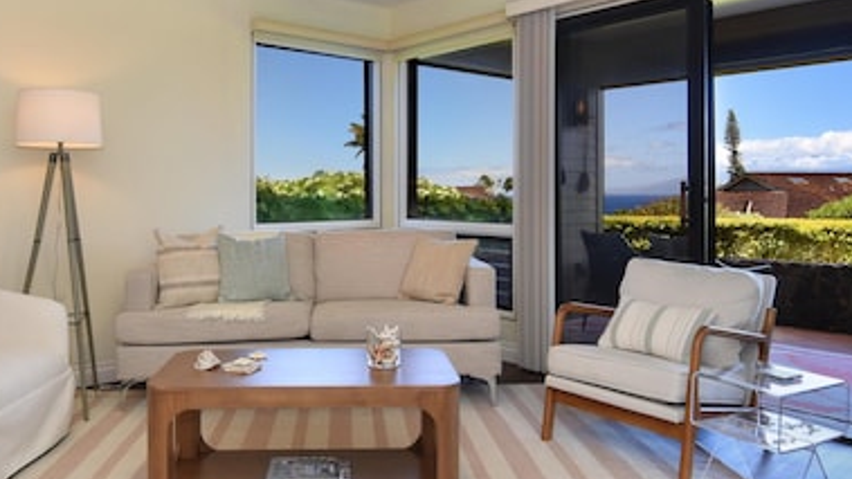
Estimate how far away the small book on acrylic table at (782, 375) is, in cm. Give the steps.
Edges: (761, 372), (803, 378)
Real size ≈ 17.2 cm
Size in pixels = √((803 - 761)² + (378 - 372)²) = 42 px
Focal length ≈ 660 px
Distance from the camera = focal length · real size / size in pixels = 660 · 17.2 / 42 = 270.3 cm
